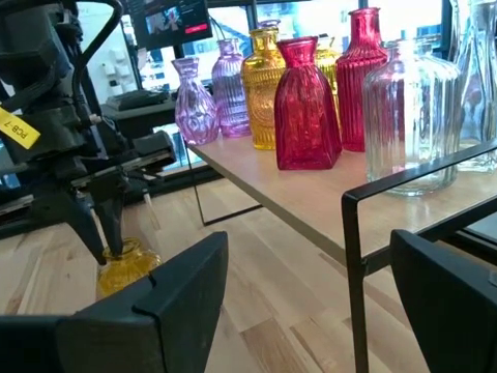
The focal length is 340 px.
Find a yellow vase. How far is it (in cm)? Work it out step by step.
Location: (264, 65)
Edges: (264, 28), (264, 148)
Size in the image = 148 - 28 = 120 px
Actual size: about 12.8 cm
Depth = focal length * actual size / size in the image = 340 * 12.8 / 120 = 36.3 cm
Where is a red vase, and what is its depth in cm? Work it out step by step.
Location: (308, 140)
Edges: (274, 105), (332, 102)
Size in the image = sqrt((332 - 274)^2 + (105 - 102)^2) = 58 px
Actual size: about 5.1 cm
Depth = focal length * actual size / size in the image = 340 * 5.1 / 58 = 29.9 cm
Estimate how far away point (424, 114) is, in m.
0.208
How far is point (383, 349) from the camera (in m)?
0.288
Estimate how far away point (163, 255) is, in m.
0.488
